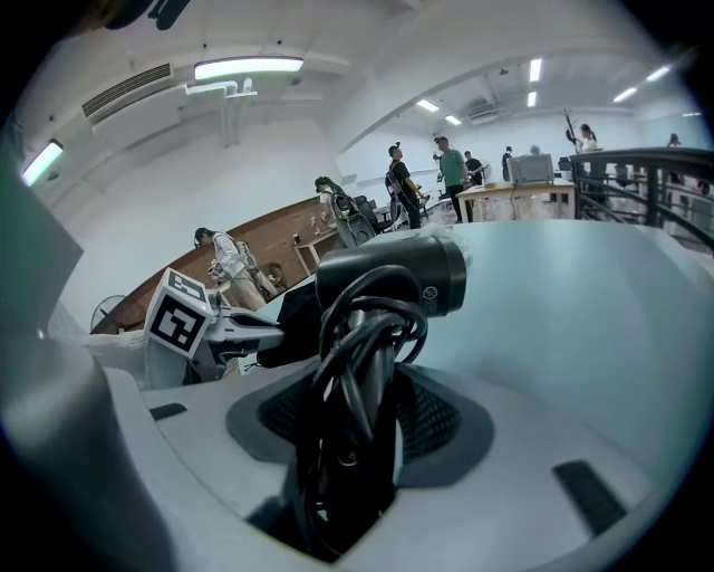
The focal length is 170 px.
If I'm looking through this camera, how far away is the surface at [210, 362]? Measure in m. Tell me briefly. 0.17 metres, roughly.
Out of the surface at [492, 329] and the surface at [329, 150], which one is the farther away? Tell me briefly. That's the surface at [329, 150].
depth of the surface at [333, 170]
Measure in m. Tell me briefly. 3.03 metres from the camera.
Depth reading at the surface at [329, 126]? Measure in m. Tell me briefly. About 2.58 metres from the camera.
